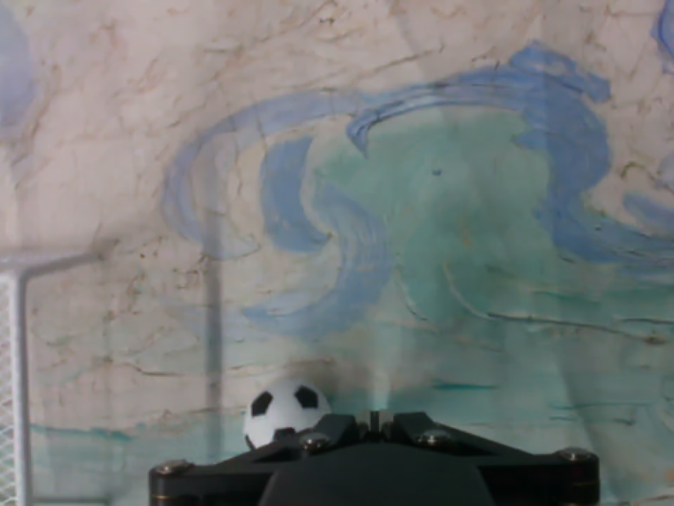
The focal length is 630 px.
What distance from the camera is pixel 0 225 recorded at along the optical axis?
28.1 cm

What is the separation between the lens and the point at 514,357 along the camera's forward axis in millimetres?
272

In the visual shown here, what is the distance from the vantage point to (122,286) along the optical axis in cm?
28.0

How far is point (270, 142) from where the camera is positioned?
0.891ft

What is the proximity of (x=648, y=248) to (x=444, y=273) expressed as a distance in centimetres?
8.8

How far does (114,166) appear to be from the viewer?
27.6 centimetres

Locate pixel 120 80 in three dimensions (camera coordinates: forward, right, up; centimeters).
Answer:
(27.2, -9.0, 7.2)

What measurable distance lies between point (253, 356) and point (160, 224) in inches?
2.71

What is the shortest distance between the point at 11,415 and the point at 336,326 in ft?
0.469

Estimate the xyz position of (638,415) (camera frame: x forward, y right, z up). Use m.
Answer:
(0.270, 0.132, -0.071)

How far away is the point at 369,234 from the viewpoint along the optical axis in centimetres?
27.2

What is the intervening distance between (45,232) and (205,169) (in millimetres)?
73

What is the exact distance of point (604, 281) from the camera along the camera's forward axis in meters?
0.267

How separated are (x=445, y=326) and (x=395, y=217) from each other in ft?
0.172

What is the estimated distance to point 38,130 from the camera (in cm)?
27.6

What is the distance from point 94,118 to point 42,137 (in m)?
0.023

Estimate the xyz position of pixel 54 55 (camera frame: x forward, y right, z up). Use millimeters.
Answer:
(273, -117, 82)

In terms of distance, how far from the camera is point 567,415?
0.272 m
